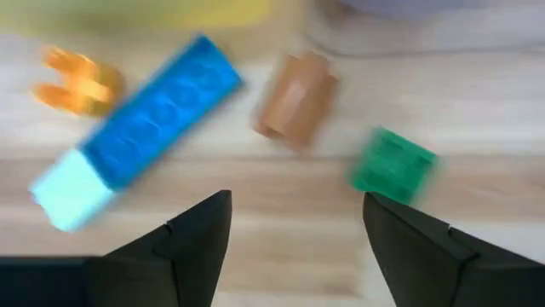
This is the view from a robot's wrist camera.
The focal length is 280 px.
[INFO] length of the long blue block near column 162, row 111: 0.137 m.
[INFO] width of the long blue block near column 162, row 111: 0.036 m.
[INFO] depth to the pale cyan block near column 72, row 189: 0.157 m.
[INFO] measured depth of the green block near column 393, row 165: 0.125 m.
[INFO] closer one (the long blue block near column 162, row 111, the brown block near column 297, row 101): The brown block.
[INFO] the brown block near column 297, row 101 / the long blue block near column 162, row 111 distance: 0.075 m.
